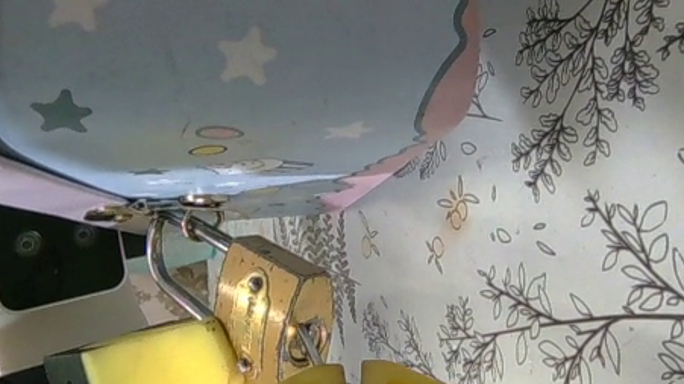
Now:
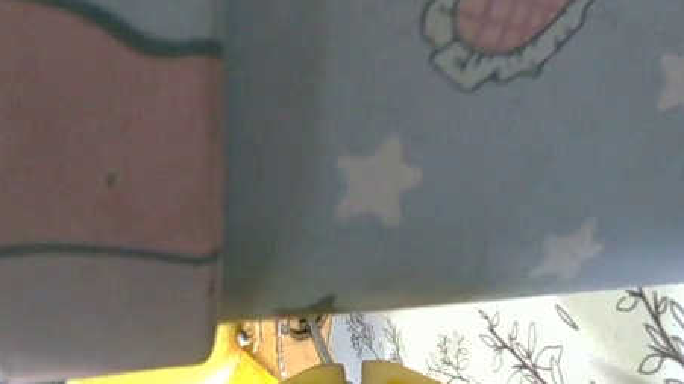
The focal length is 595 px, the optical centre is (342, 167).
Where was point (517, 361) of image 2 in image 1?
[513, 301]
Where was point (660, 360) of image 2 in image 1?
[616, 254]
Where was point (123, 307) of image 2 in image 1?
moved
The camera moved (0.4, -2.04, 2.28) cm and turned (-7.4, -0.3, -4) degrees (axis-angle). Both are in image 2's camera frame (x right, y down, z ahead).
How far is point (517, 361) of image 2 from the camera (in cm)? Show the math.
In image 1: (513, 301)
Lens distortion: small
Corrected for the turn = (513, 301) rotated by (7.4, 0.3, 4) degrees = (506, 234)
Parallax in y = 234 - 361 = -127 px
Pixels from centre = 234 - 167 = 67 px
Depth = (focal length × move down - pixels from centre × move ahead) / parallax = (595 × (-2.04) - 67 × 2.28) / (-127) = (-1213.8 - 152.76) / (-127) = -1366.56 / (-127) = 10.8 cm
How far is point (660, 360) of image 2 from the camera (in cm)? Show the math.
In image 1: (616, 254)
Lens distortion: small
Corrected for the turn = (616, 254) rotated by (7.4, 0.3, 4) degrees = (612, 195)
Parallax in y = 195 - 360 = -165 px
Pixels from centre = 195 - 167 = 28 px
Depth = (focal length × move down - pixels from centre × move ahead) / parallax = (595 × (-2.04) - 28 × 2.28) / (-165) = (-1213.8 - 63.84) / (-165) = -1277.64 / (-165) = 7.7 cm
